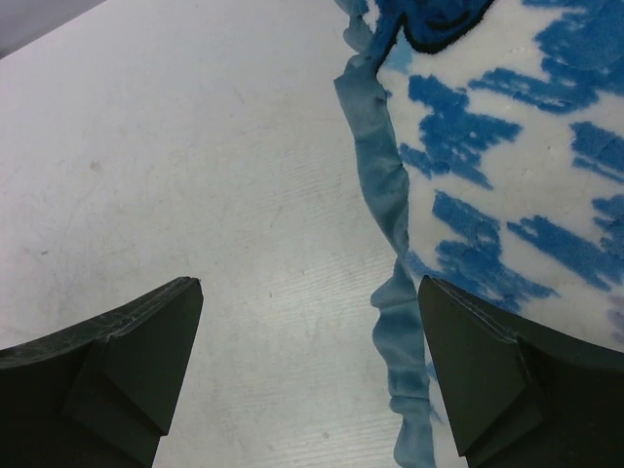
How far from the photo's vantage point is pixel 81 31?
1.825 feet

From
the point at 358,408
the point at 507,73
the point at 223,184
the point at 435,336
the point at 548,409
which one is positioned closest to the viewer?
the point at 548,409

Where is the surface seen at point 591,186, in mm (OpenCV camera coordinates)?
(115, -19, 155)

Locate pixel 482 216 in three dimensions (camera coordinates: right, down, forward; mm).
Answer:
(86, -8, 191)

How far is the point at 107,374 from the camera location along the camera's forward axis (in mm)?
84

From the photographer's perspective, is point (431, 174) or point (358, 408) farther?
point (358, 408)

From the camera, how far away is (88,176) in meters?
0.482

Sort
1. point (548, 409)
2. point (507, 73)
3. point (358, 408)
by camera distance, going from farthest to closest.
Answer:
point (358, 408)
point (507, 73)
point (548, 409)

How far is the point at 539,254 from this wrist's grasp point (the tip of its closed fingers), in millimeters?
110

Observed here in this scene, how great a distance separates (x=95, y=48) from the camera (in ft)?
1.759

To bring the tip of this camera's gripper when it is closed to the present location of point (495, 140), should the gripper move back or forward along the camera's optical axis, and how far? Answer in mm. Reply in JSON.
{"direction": "forward", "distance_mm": 32}

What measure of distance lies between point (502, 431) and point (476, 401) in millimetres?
13

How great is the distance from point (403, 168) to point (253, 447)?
27.5 cm

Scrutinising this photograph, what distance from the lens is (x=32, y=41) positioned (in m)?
0.594

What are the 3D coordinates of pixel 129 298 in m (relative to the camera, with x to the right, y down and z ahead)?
(-0.199, 0.073, 0.421)

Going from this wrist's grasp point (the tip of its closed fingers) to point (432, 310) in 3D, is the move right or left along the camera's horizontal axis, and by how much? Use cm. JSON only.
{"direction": "right", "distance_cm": 4.6}

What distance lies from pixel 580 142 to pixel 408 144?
92 millimetres

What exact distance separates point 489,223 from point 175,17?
19.22 inches

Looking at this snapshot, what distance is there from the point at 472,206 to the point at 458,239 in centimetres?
2.0

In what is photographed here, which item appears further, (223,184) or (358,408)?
(223,184)

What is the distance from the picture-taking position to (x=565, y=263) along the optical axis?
0.166 meters

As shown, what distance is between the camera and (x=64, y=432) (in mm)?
70

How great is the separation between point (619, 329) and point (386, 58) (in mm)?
191

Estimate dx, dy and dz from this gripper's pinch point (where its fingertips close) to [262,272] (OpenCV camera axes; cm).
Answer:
(-4.3, 2.0, 22.4)

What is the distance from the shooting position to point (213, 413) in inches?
14.21

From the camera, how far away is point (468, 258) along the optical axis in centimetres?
20.1

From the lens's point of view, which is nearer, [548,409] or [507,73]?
[548,409]
